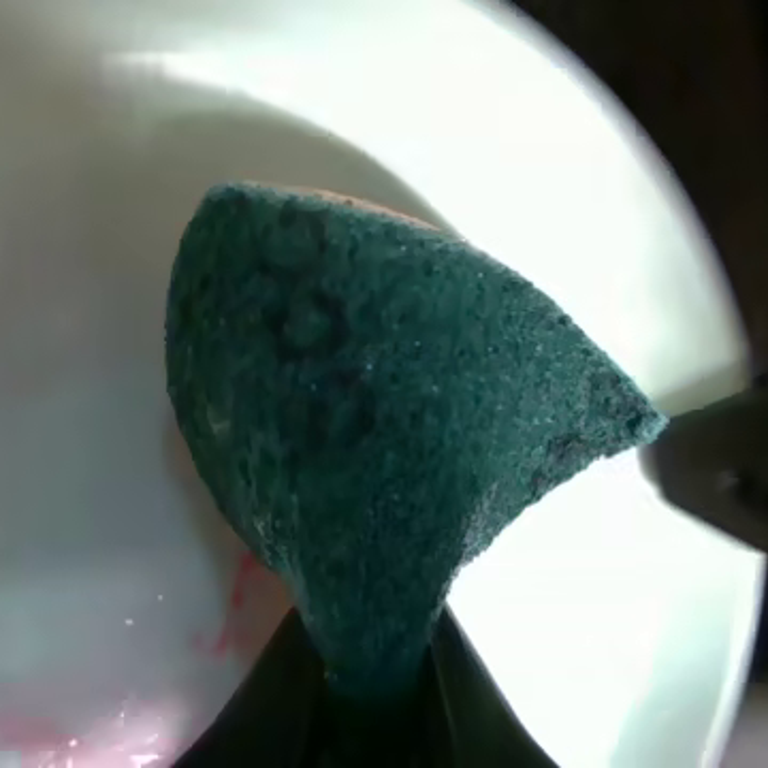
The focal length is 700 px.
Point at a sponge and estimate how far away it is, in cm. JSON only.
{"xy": [363, 406], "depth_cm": 7.7}
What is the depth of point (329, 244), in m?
0.08
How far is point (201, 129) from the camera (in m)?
0.11
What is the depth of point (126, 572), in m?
0.11
